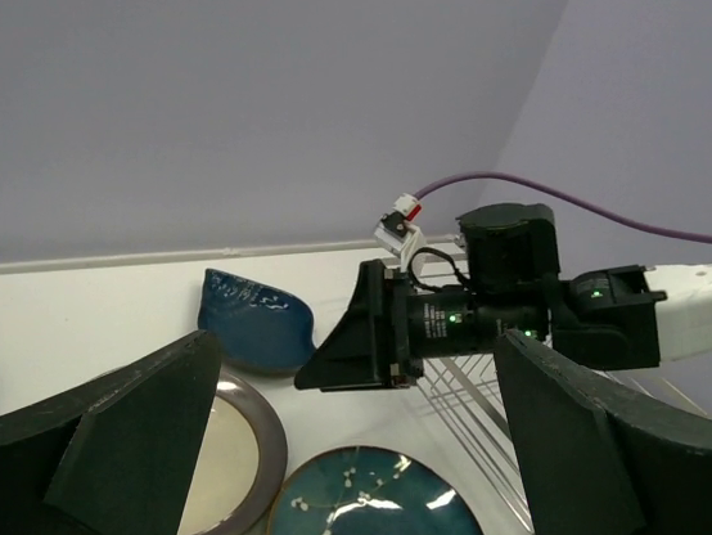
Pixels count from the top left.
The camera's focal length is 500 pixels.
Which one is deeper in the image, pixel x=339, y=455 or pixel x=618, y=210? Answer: pixel x=618, y=210
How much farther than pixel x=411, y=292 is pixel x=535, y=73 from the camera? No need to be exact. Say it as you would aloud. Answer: twenty-two inches
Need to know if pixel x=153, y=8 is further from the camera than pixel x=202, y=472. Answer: yes
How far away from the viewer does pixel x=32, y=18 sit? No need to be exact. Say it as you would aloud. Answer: twenty-one inches
